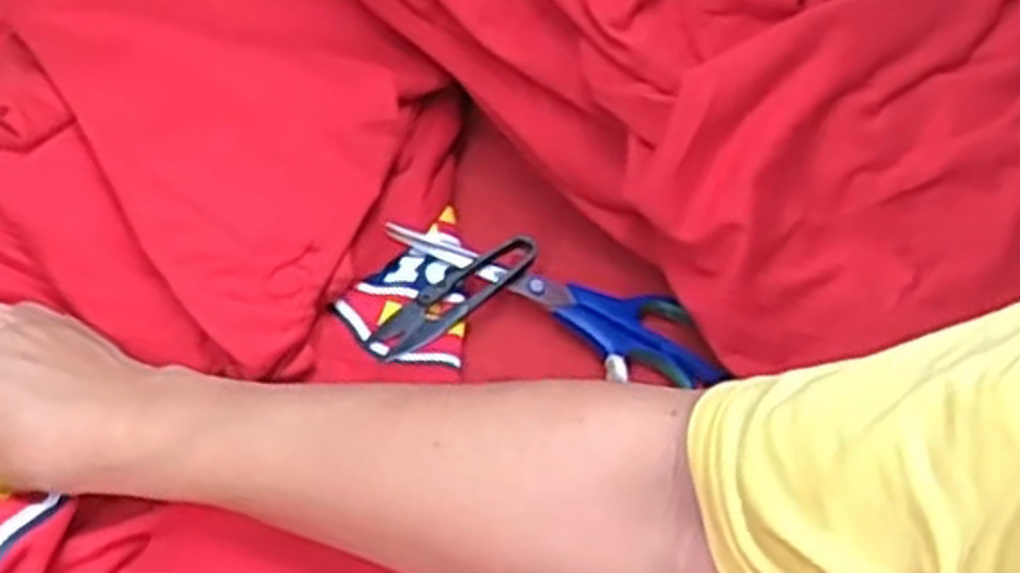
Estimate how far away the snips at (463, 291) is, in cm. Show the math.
Edges: (373, 353), (532, 239)
True size ≈ 9.6 cm
Apparent size = √((532 − 373)² + (353 − 239)²) = 196 px
Focal length ≈ 1160 px
Distance = focal length × true size ÷ apparent size = 1160 × 9.6 ÷ 196 = 56.8 cm
